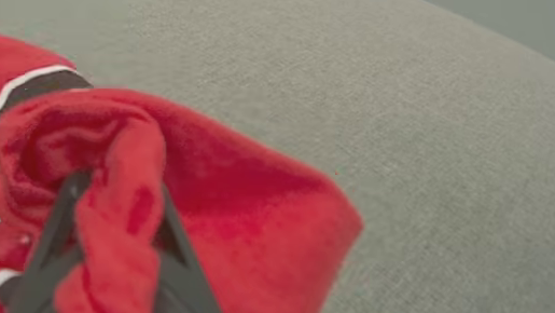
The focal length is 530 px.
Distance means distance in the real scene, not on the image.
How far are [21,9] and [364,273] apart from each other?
0.249 m

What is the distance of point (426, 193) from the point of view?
27.6 cm

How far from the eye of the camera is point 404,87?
0.355m

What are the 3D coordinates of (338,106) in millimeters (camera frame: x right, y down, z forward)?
(32, -27, 312)

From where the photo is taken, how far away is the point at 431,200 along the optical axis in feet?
0.897

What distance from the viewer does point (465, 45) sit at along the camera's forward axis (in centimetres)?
44.3

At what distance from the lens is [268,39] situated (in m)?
0.353

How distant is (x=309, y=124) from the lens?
28.6 centimetres

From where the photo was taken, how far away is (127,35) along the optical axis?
307 mm

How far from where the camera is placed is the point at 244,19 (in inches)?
14.52

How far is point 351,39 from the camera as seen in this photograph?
392mm

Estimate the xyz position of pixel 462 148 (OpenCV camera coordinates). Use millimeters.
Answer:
(96, -4, 320)

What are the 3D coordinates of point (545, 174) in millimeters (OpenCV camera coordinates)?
(139, 10, 329)
